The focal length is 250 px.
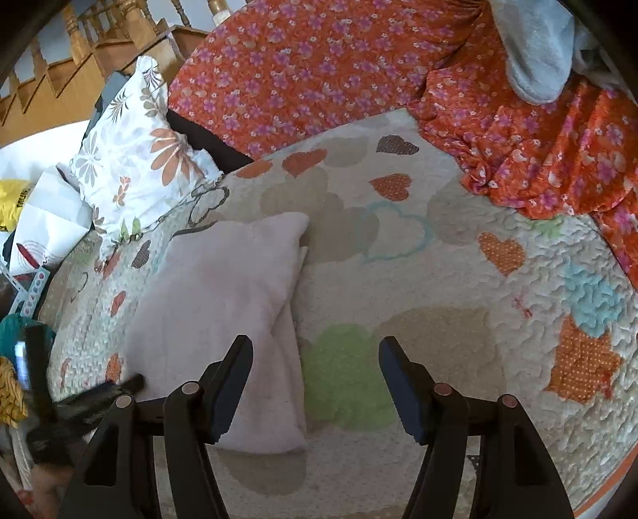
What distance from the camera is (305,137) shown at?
1.673 feet

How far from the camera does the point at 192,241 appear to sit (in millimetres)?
322

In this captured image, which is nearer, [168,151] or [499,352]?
[499,352]

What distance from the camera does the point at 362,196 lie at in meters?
0.315

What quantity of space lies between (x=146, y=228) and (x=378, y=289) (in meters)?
0.551

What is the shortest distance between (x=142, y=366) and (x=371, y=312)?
0.801 feet

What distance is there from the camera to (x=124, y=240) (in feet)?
1.657

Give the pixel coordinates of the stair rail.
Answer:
(75,38)

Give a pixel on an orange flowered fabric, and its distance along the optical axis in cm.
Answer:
(319, 72), 38.7 cm

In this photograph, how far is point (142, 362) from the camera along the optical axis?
0.205 metres

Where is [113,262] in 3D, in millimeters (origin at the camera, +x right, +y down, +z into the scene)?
(-526, -34, 481)

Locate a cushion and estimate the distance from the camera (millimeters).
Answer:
(136, 152), 392 millimeters

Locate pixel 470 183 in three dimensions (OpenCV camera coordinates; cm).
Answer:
(20.7, -12.3, 26.4)

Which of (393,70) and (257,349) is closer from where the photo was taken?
(257,349)

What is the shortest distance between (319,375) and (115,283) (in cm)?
51.9

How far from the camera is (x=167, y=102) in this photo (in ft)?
1.269

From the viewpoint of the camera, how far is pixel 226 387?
8.0 cm

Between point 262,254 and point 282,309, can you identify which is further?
point 262,254

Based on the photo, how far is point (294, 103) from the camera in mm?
441

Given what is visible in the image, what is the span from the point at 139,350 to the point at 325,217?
11.02 inches
